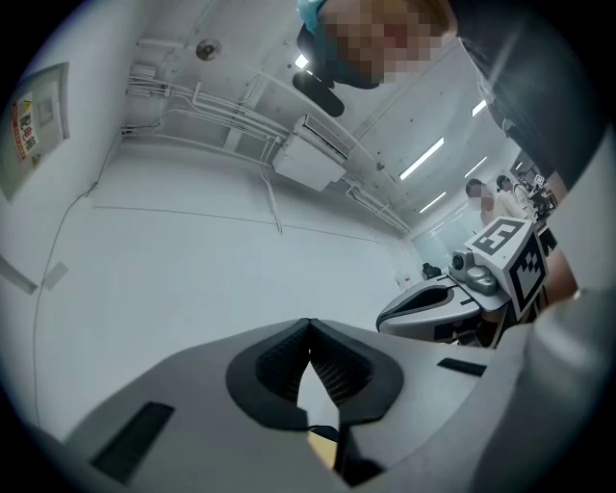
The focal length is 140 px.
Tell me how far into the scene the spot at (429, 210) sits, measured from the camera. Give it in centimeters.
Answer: 526.9
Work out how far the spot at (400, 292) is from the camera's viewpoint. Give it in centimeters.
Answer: 263.7
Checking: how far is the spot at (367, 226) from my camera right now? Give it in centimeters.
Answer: 346.8
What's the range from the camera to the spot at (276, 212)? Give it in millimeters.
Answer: 1581
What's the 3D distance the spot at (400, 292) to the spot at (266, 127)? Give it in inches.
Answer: 141.7
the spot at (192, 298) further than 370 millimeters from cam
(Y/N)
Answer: Y
